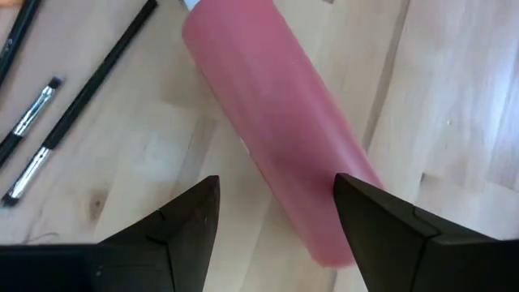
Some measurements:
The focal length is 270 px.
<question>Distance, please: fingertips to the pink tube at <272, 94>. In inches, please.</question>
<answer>1.8</answer>
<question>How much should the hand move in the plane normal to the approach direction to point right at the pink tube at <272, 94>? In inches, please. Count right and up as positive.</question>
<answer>[-0.1, 1.3]</answer>
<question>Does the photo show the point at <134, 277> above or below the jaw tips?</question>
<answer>below</answer>
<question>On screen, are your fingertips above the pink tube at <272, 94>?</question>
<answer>no</answer>
